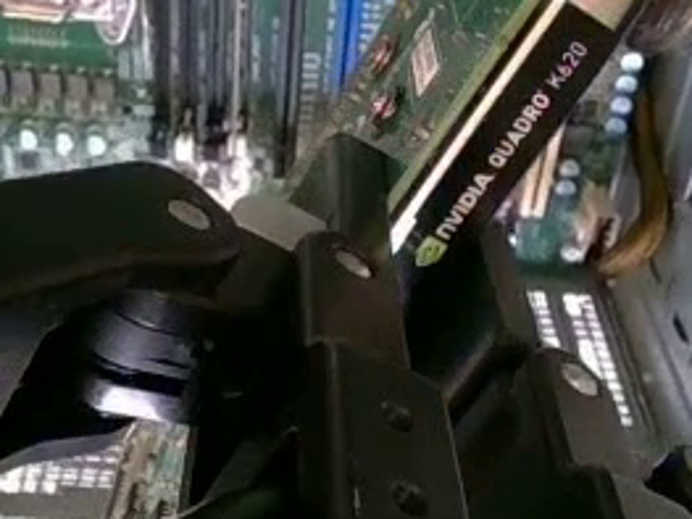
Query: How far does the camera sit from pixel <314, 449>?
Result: 3.4 in or so.
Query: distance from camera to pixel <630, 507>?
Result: Its depth is about 3.6 in.
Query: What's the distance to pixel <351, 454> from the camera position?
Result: 3.3 in, roughly.
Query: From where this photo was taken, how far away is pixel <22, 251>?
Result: Approximately 3.6 in.
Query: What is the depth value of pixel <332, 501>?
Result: About 3.1 in from the camera.
